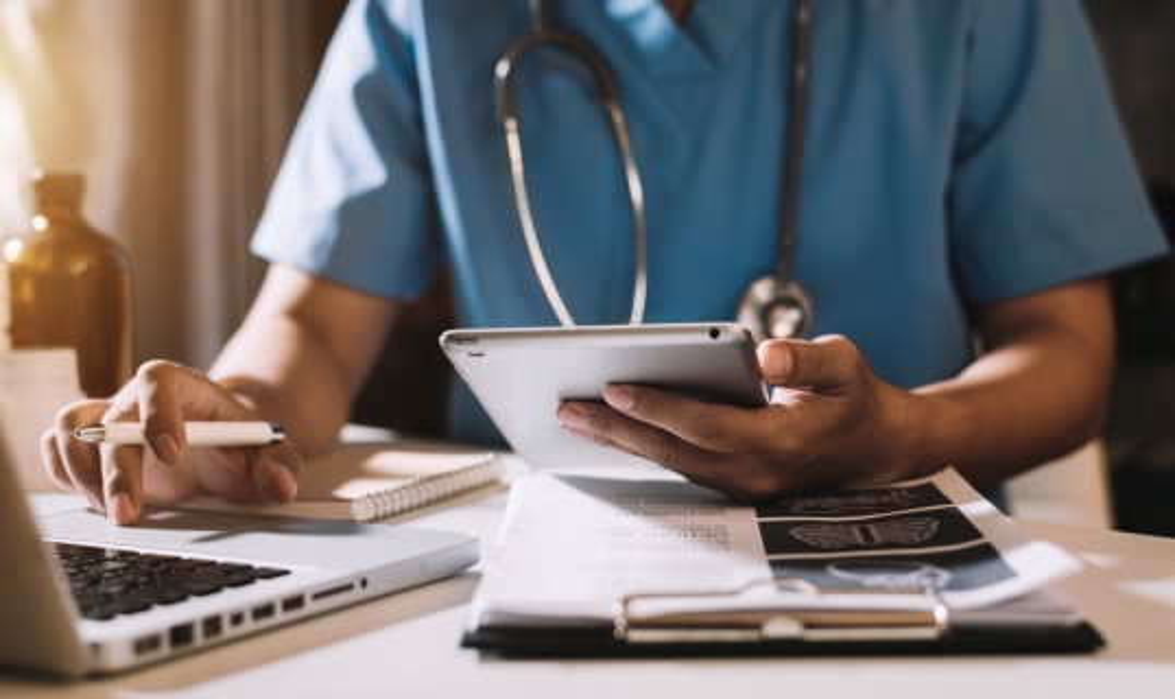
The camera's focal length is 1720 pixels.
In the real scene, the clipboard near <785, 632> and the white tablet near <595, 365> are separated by 17.0cm, point to point.
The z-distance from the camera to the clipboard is 60.8cm.
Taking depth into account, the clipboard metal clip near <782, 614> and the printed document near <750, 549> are 8.1cm apart.
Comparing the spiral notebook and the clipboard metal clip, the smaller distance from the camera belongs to the clipboard metal clip.
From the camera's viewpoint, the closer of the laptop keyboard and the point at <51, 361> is the laptop keyboard.
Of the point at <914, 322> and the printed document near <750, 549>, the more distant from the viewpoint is the point at <914, 322>.
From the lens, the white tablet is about 73.4cm away.
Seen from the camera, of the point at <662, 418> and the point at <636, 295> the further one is the point at <636, 295>.
